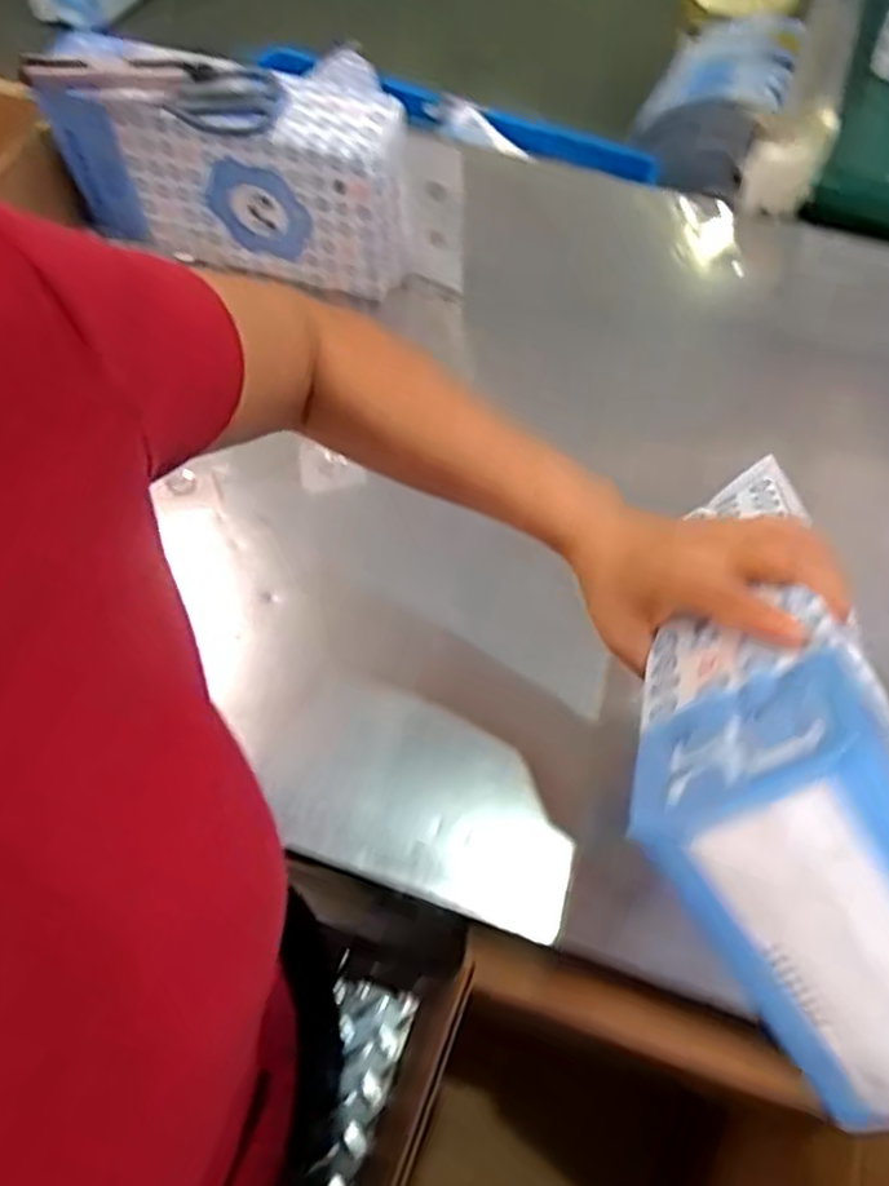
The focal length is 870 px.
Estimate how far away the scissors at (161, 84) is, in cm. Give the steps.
Edge pixels: (24, 58), (273, 122)
True span parallel to the image plane ≈ 22.2 cm
Span in the image = √((273 − 24)² + (122 − 58)²) = 257 px
Distance from the camera = focal length × true span / span in the image = 870 × 22.2 / 257 = 75.2 cm
